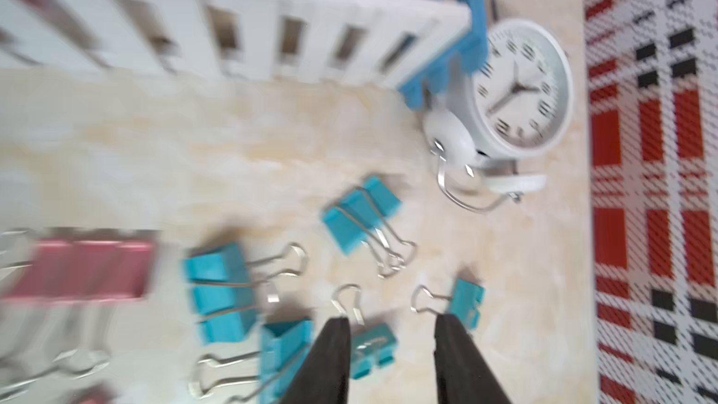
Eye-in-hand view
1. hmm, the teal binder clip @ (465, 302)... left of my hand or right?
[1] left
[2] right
2
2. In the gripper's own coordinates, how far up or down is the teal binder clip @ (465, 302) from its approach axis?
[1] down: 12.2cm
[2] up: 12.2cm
1
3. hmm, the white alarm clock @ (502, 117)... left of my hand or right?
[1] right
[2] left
1
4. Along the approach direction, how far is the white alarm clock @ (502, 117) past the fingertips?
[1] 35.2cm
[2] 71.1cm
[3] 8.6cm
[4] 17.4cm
4
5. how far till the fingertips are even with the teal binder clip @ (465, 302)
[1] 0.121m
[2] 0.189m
1
